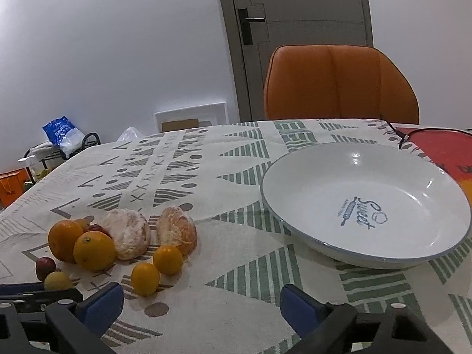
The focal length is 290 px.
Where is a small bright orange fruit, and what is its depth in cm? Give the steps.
Position in the image: (144, 275)
Opposite edges: (130, 277), (158, 281)
Apparent size = √((158 - 130)² + (281 - 277)²) = 28 px
Physical size ≈ 2.3 cm
Depth = focal length · physical size / apparent size = 290 · 2.3 / 28 = 23.8 cm
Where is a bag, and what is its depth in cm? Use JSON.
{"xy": [61, 131], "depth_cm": 181.5}
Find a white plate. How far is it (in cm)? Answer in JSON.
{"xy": [372, 206], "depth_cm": 25.6}
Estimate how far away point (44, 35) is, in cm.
153.4
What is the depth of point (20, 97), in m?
1.835
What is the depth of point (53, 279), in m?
0.227
